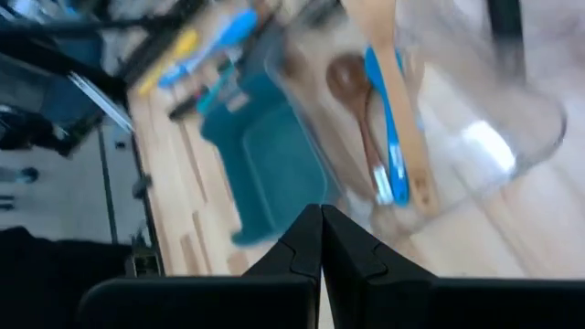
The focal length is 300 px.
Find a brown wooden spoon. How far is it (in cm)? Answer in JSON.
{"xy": [348, 82], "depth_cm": 37.1}
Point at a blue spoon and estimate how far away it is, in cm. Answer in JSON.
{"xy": [398, 177], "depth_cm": 32.9}
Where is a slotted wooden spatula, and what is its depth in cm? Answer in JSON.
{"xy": [372, 16], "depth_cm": 29.5}
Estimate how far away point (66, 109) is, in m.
1.603
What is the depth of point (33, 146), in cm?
71.2
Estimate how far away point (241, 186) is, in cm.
42.1
